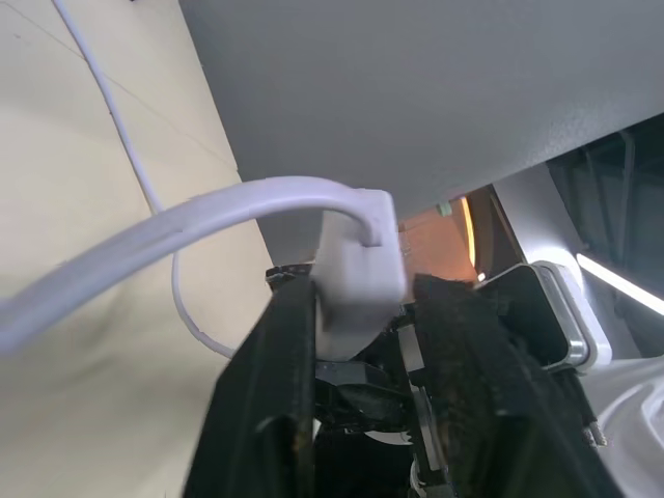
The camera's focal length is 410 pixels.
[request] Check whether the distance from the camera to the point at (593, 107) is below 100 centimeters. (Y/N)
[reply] Y
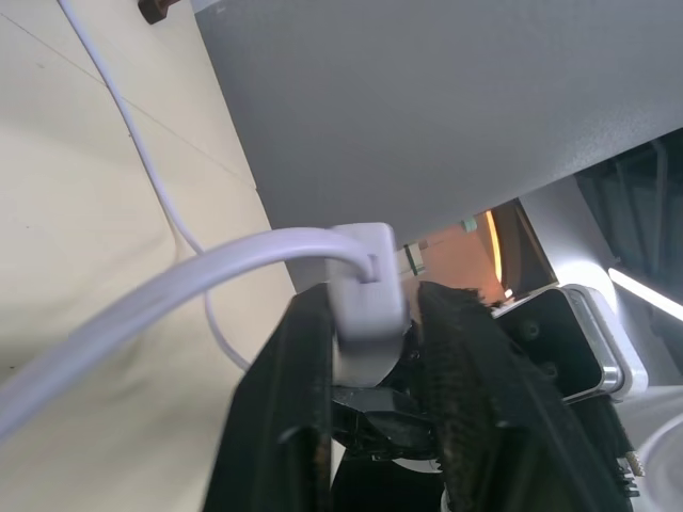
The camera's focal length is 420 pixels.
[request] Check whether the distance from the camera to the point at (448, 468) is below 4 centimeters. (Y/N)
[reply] N
